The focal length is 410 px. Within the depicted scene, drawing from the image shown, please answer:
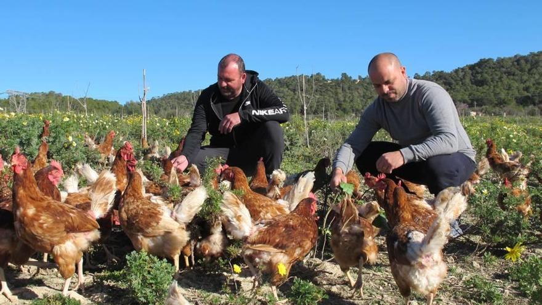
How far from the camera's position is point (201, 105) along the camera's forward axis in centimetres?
643

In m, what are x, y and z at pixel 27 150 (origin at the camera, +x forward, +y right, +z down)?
(8.23, -4.92, -0.04)

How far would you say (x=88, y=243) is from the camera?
3.83 metres

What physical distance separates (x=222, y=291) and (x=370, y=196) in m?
3.62

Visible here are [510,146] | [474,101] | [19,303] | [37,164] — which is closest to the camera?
[19,303]

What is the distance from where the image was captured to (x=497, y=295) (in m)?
3.60

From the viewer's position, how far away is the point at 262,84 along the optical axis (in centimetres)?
651

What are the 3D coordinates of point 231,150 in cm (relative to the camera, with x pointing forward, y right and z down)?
(656, -64, -3)

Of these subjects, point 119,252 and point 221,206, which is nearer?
point 221,206

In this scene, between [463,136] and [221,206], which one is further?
[463,136]

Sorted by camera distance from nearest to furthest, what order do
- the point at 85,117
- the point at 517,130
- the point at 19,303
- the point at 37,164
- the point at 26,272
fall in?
the point at 19,303, the point at 26,272, the point at 37,164, the point at 85,117, the point at 517,130

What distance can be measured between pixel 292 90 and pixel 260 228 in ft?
112

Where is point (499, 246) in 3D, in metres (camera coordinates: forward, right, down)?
(4.83, 2.71, 1.11)

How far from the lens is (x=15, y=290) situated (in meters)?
3.61

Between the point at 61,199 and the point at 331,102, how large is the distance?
3292 cm

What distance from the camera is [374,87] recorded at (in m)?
4.66

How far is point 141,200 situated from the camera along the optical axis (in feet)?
13.6

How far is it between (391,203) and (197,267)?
6.96 ft

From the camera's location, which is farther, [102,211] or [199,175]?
[199,175]

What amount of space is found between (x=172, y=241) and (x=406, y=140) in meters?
2.99

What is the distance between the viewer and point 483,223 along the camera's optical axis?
15.8 feet

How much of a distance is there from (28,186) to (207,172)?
1753mm

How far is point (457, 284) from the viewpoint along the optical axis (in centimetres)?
404
